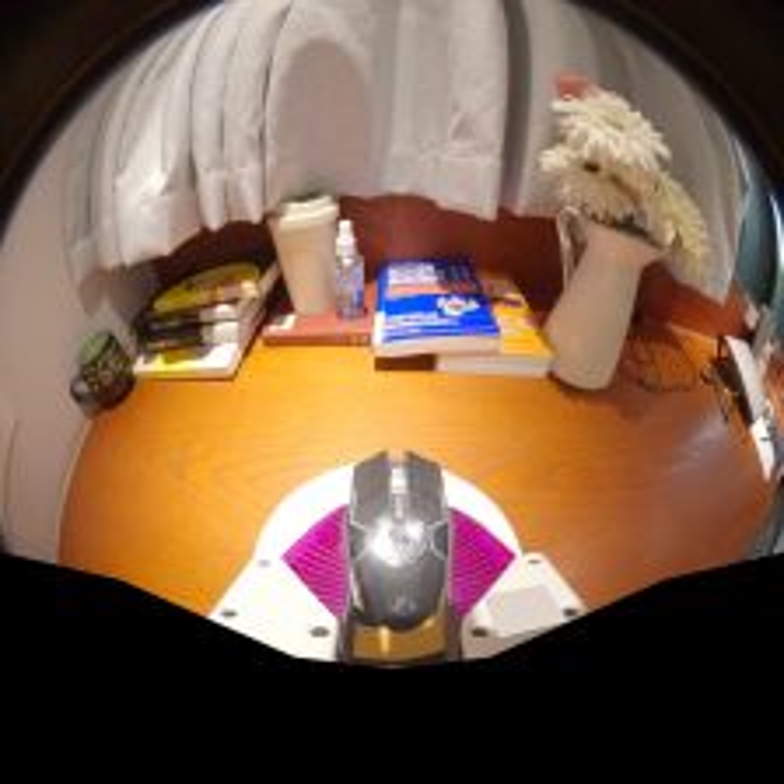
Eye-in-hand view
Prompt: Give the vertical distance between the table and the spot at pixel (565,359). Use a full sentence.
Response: Relative to the table, the height of the spot at pixel (565,359) is 1.3 inches.

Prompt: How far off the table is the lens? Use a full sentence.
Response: The lens's height over the table is 10.4 inches.

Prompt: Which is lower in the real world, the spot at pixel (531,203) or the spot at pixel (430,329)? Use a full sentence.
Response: The one that's lower is the spot at pixel (430,329).

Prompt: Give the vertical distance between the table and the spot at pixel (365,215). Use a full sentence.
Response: Relative to the table, the height of the spot at pixel (365,215) is 5.2 inches.

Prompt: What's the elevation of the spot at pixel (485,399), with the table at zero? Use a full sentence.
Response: The spot at pixel (485,399) is 0.0 inches above the table.

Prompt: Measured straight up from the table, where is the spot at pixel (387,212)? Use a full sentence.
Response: Measured up from the table, the spot at pixel (387,212) is at 5.4 inches.

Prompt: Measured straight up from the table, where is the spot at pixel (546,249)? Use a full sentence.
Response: Relative to the table, the height of the spot at pixel (546,249) is 3.9 inches.

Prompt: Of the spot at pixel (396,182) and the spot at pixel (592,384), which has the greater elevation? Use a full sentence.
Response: Of the spot at pixel (396,182) and the spot at pixel (592,384), the spot at pixel (396,182) is higher.

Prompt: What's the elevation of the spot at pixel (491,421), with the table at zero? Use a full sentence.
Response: Relative to the table, the height of the spot at pixel (491,421) is 0.0 inches.

